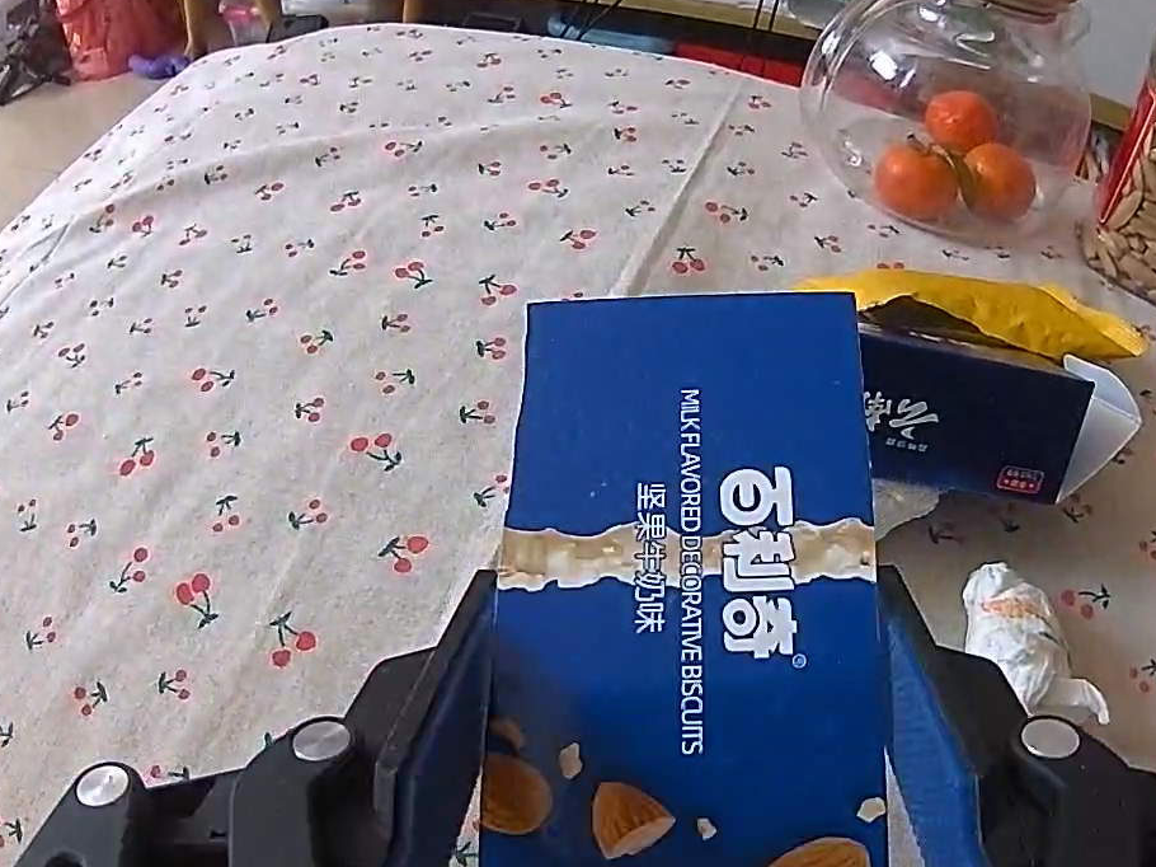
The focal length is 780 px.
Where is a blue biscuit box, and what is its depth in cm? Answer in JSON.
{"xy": [685, 757], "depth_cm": 9.0}
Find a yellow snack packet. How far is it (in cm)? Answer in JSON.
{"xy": [1044, 320], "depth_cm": 26.4}
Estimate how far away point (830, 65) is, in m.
0.29
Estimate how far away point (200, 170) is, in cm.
33.4
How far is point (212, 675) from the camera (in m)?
0.18
